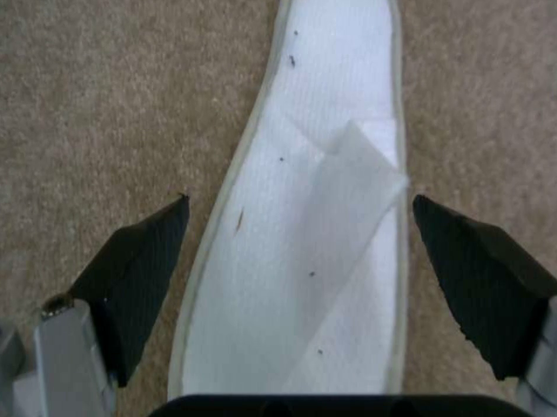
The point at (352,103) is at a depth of 7in.
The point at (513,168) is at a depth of 7in.
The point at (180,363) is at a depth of 6in.
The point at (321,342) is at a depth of 6in.
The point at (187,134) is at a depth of 7in.
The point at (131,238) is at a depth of 4in.
